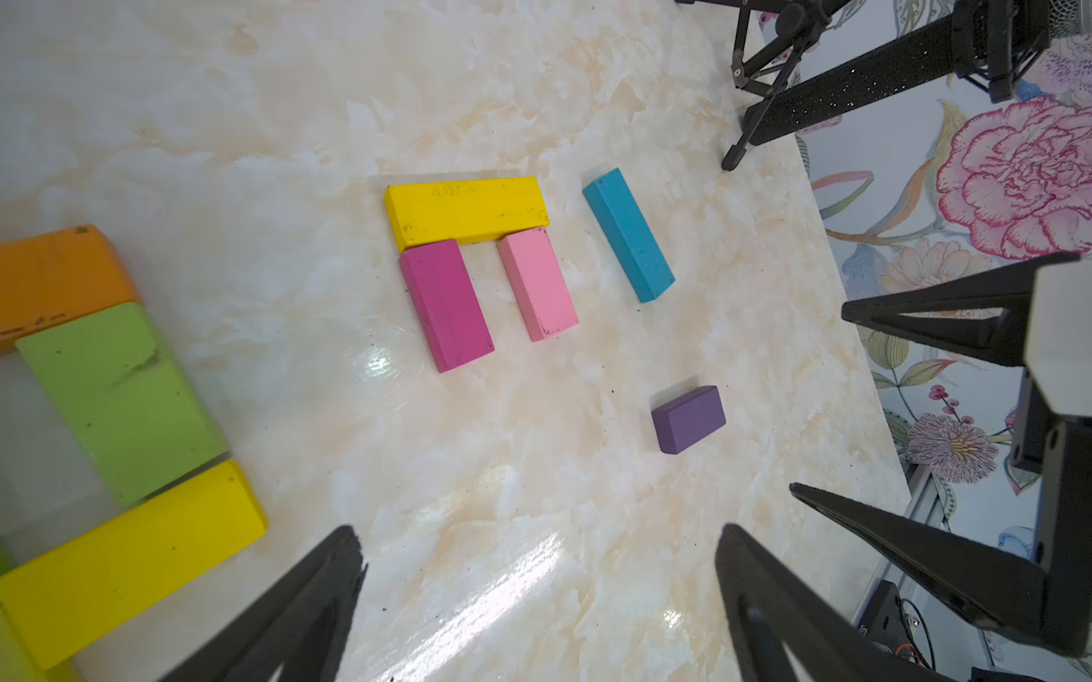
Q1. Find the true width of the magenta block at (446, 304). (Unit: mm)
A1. 30 millimeters

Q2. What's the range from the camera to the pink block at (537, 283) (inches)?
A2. Around 8.8 inches.

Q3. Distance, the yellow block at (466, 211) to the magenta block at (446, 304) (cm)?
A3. I get 5.0 centimeters.

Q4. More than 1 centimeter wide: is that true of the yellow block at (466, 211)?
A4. yep

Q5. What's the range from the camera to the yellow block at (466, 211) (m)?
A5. Roughly 0.206 meters from the viewpoint.

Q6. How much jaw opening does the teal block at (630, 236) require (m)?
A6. I'd estimate 0.030 meters.

